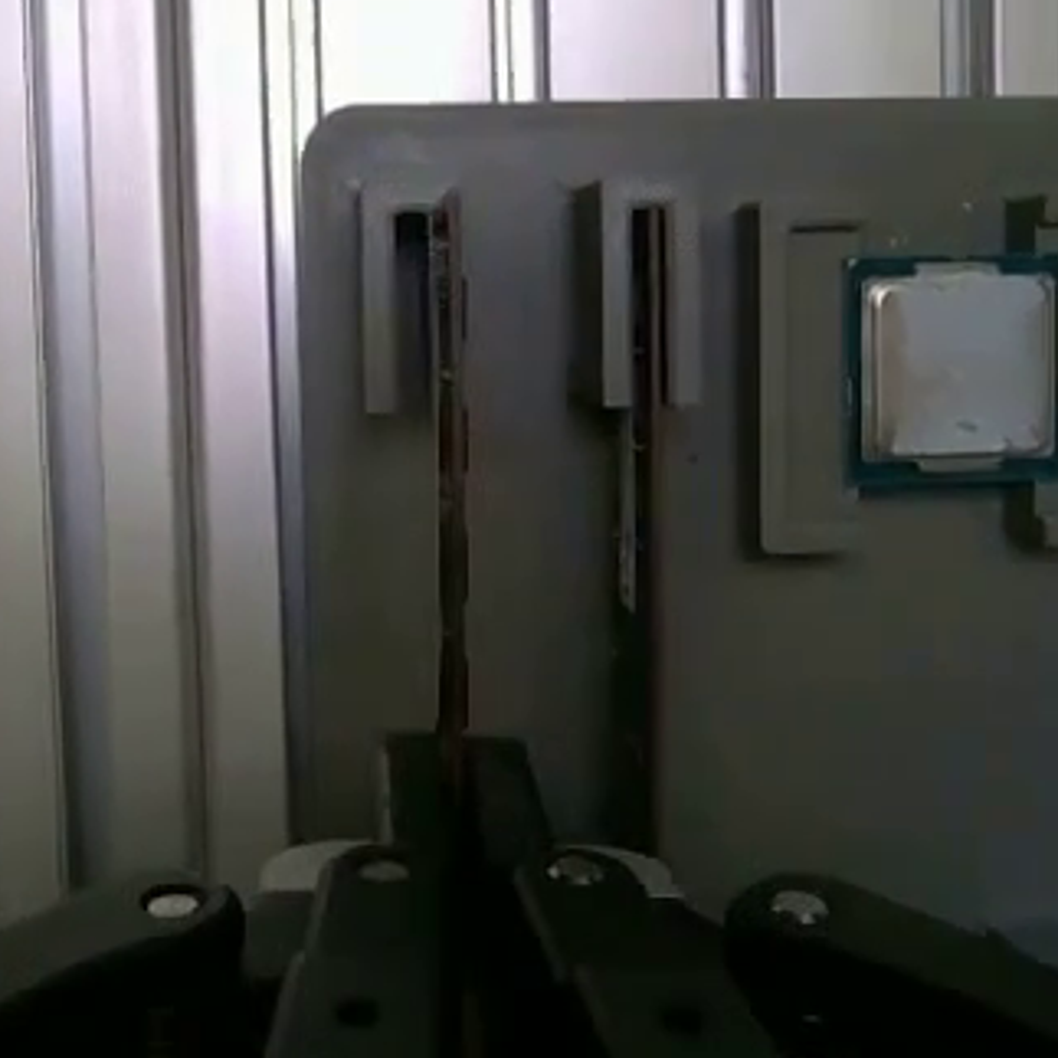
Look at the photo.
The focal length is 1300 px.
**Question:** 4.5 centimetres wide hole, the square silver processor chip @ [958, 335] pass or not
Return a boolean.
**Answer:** True

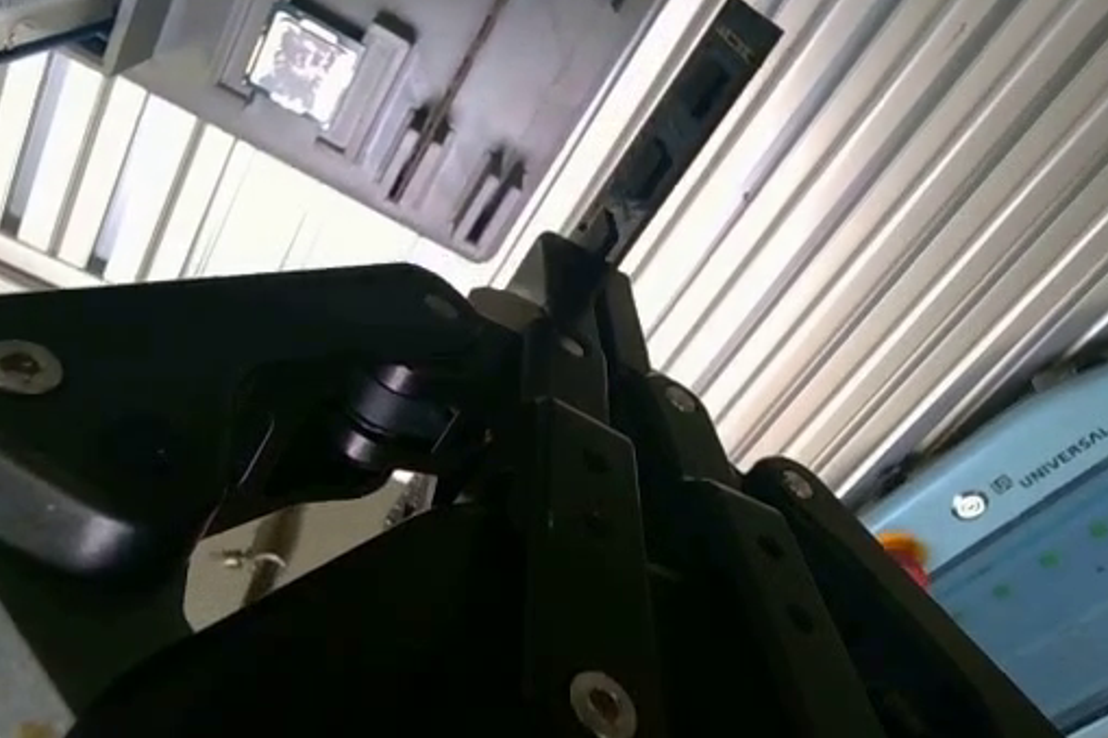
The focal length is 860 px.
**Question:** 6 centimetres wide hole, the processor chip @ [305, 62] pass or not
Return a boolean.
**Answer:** True

